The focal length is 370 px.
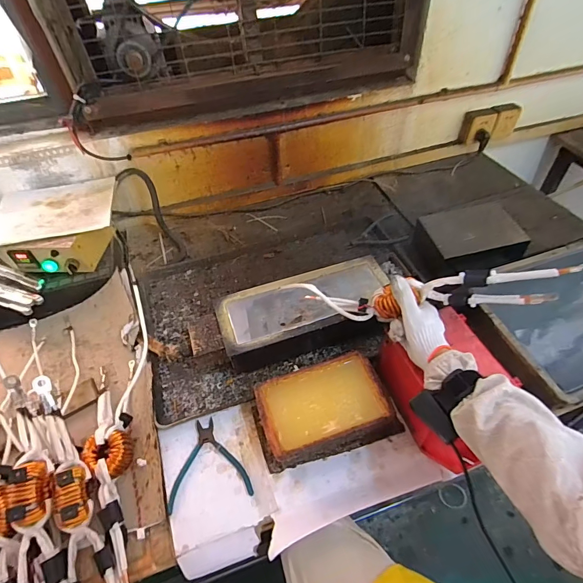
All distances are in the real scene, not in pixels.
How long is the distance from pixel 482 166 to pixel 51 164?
127.7 centimetres

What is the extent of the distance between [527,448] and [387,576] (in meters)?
0.298

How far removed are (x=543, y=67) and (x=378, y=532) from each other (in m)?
1.655

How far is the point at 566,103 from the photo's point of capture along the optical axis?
1.285m

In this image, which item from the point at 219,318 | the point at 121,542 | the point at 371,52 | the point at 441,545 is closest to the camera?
the point at 121,542

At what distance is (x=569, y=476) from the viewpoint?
1.015 ft

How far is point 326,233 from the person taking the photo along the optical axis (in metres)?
0.976

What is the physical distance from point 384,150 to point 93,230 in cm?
86.1

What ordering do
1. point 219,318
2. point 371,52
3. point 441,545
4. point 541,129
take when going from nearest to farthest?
point 219,318 → point 371,52 → point 441,545 → point 541,129

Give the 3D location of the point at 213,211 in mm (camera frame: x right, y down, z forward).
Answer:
(-225, -230, 1087)

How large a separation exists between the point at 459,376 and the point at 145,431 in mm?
529

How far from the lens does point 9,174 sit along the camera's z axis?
899 millimetres

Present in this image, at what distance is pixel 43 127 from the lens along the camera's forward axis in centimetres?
91.1

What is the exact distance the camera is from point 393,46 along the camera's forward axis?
0.960 meters

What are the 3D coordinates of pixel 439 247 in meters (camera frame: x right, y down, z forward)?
(0.339, -0.099, 0.844)

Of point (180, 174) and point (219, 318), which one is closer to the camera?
point (219, 318)

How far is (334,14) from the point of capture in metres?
0.896

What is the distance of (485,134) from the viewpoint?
3.921 feet

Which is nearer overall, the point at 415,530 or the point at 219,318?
the point at 219,318

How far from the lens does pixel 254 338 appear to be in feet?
2.167

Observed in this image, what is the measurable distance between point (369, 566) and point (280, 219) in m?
0.823

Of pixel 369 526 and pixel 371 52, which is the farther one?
pixel 369 526

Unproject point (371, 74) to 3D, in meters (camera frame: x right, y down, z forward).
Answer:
(0.213, -0.577, 1.004)
